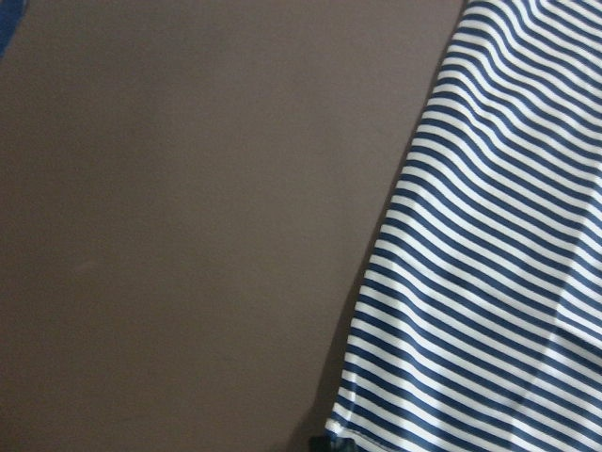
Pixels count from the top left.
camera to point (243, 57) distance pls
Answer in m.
About 0.18 metres
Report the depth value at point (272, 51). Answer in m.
About 0.18 metres
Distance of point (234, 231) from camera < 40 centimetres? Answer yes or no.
Yes
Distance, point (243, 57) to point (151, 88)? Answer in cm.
About 4 centimetres
